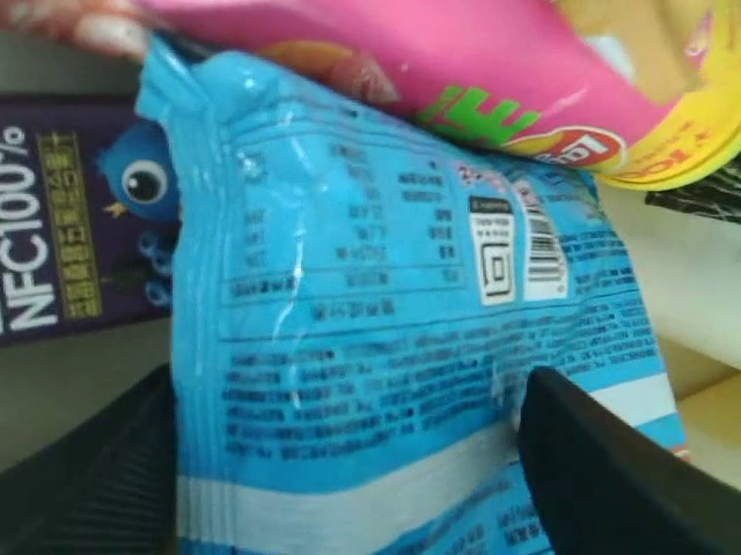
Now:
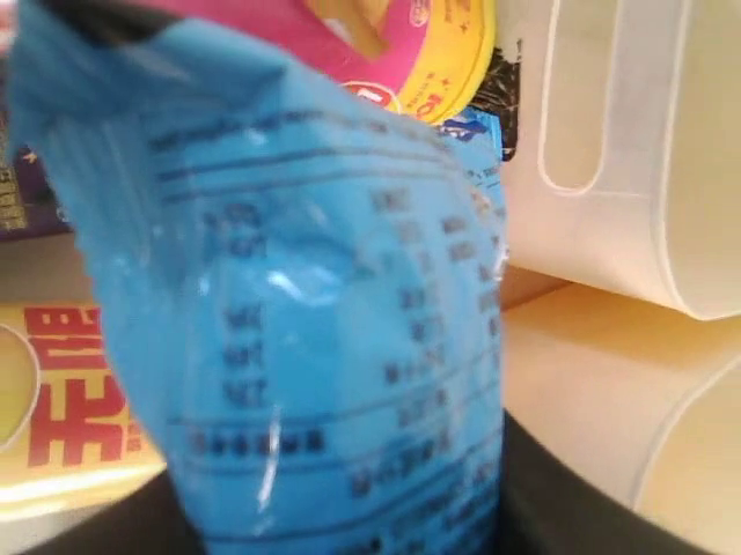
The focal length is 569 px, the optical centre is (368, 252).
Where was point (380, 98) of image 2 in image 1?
[605, 150]
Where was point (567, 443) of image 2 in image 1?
out of view
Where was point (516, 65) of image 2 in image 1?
out of view
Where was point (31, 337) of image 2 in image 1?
hidden
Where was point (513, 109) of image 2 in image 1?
out of view
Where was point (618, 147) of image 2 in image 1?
out of view
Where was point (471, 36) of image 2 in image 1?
out of view
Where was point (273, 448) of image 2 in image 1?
moved
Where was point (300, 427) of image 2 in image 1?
moved
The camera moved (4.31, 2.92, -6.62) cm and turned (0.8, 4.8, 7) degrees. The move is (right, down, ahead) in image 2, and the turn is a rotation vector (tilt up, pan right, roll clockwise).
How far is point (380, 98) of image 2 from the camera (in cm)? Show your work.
Match in image 1: (605, 150)
Lens distortion: small
Without the rotation = (605, 150) rotated by (-0.8, -4.8, -7) degrees = (537, 137)
Parallax in x = 537 − 380 = 157 px
Pixels from centre = 537 − 368 = 169 px
Depth = (focal length × move right − pixels from centre × move ahead) ÷ parallax = (569 × 4.31 − 169 × (-6.62)) ÷ 157 = (2452.39 − (-1118.78)) ÷ 157 = 3571.17 ÷ 157 = 22.7 cm
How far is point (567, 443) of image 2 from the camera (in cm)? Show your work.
Match in image 1: out of view, so can't triangulate
Depth ≈ 23.8 cm
